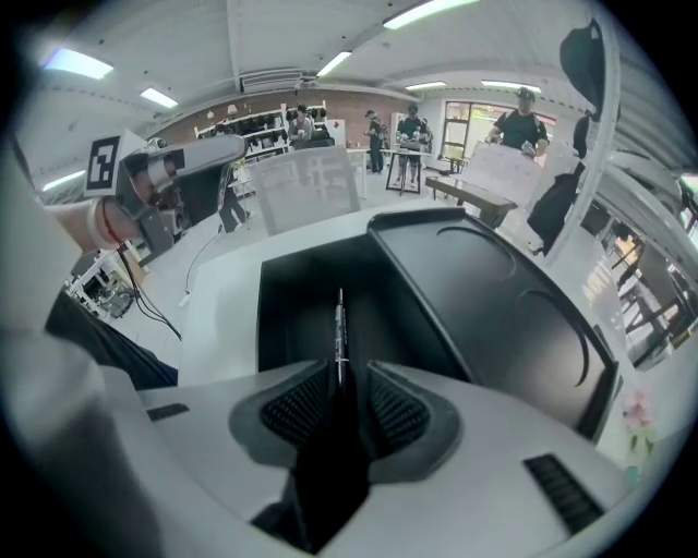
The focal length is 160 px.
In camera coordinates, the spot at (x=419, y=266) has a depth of 124 millimetres.
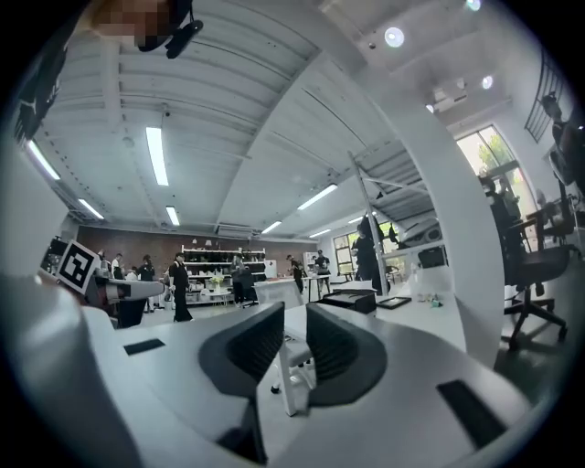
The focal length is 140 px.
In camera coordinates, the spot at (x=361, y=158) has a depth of 1098 millimetres.
